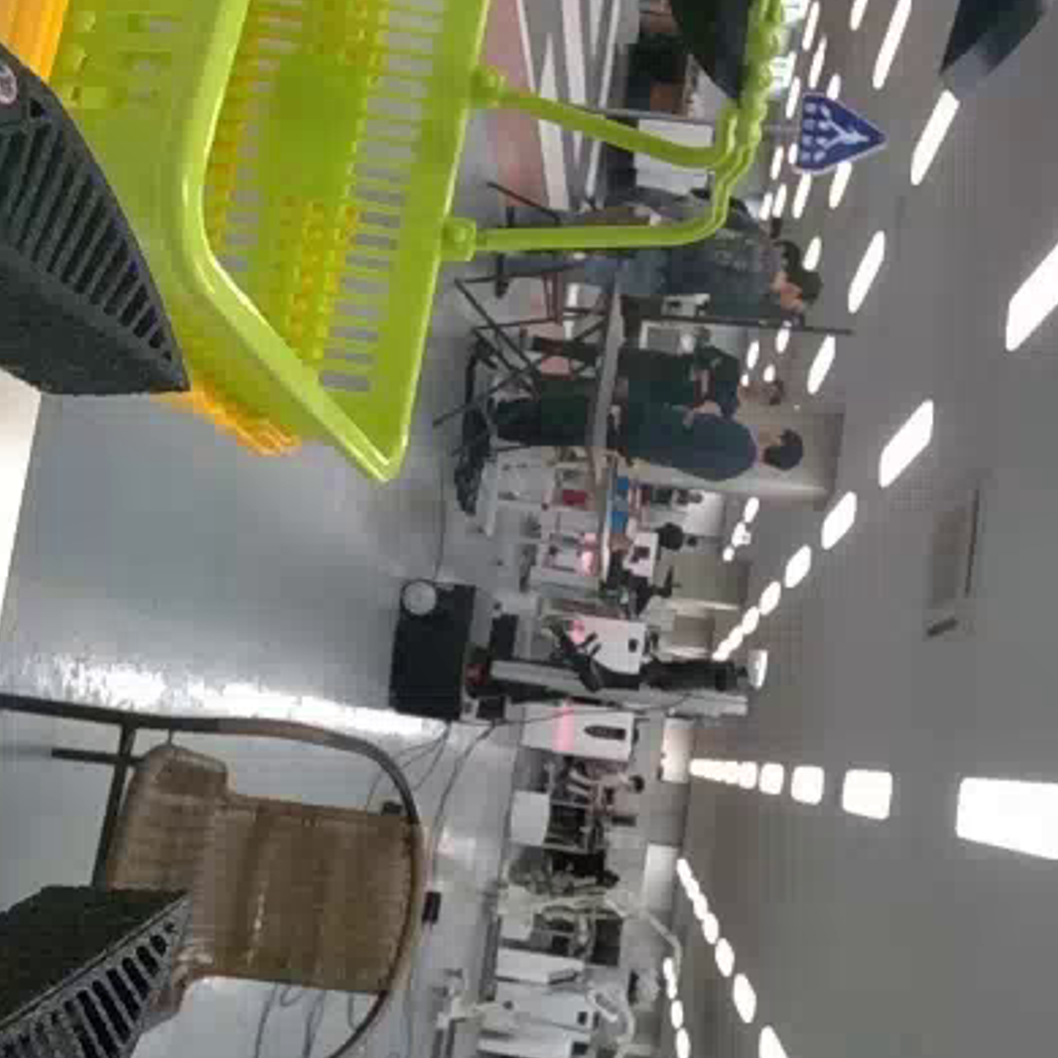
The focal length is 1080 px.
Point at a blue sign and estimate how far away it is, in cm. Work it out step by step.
Location: (833, 131)
Endpoints: (801, 131), (885, 142)
Size in the image = √((885 - 801)² + (142 - 131)²) = 85 px
True size ≈ 46.9 cm
Distance = focal length × true size / size in the image = 1080 × 46.9 / 85 = 595.9 cm
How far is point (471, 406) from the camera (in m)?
5.38
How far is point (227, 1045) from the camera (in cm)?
335.8
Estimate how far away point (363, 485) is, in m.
3.88
